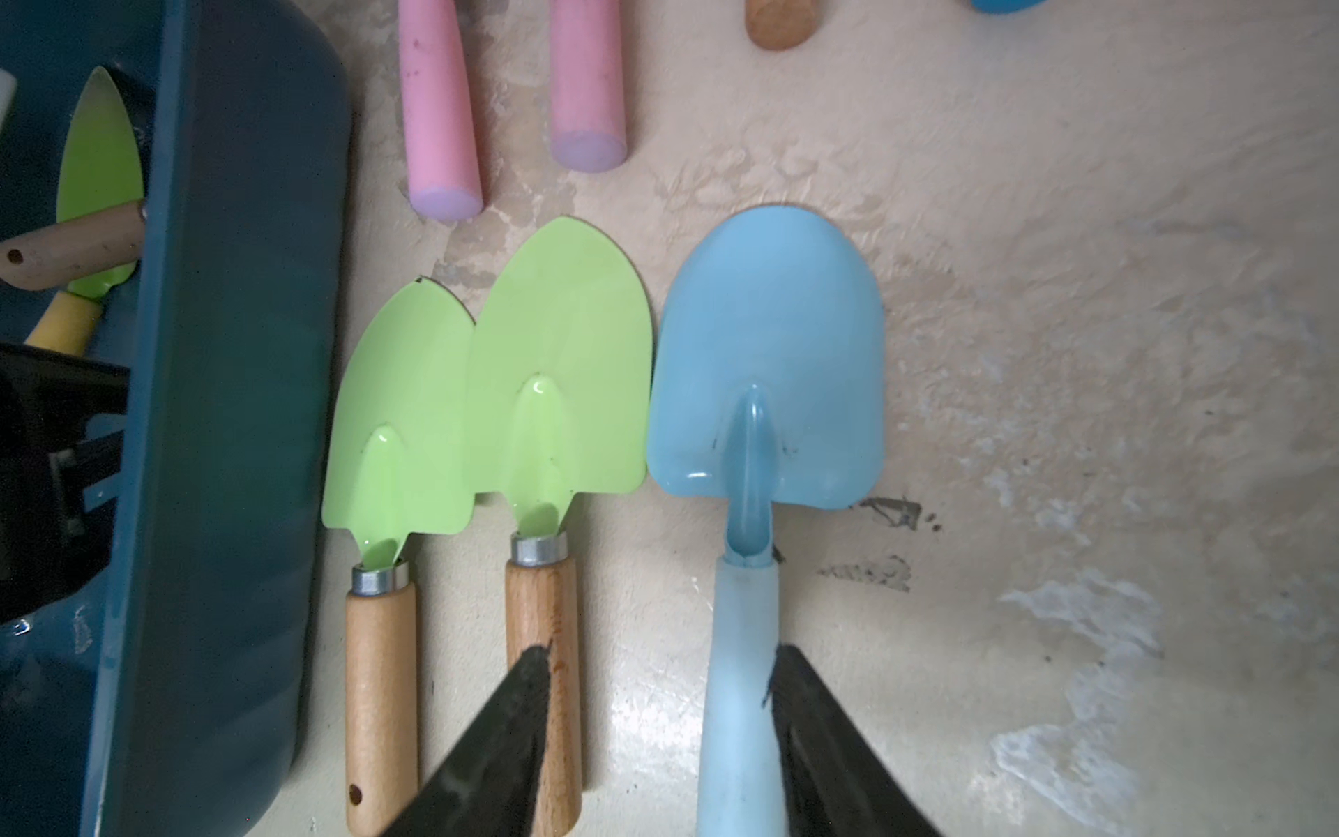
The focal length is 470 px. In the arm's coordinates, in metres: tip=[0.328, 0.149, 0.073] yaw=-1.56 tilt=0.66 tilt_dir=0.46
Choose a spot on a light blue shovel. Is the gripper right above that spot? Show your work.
Light blue shovel: at (764, 431)
Spot straight below the gripper: (707, 628)
Error right in the image ≈ 0.017 m
Error up in the image ≈ 0.050 m
Image right, in the arm's axes = (cos(yaw), sin(yaw)) = (cos(-1.56), sin(-1.56)) = (0.011, -1.000)
Image up, in the arm's axes = (-sin(yaw), cos(yaw)) = (1.000, 0.011)
Move = error right · image right + error up · image up = 0.017 · (0.011, -1.000) + 0.050 · (1.000, 0.011) = (0.050, -0.016) m
New position = tip + move = (0.328, 0.149) + (0.050, -0.016) = (0.378, 0.133) m
Distance to move = √(0.050² + (-0.016)²) = 0.052 m
Lined up (within 0.02 m)? 0.052 ≥ 0.02, so no
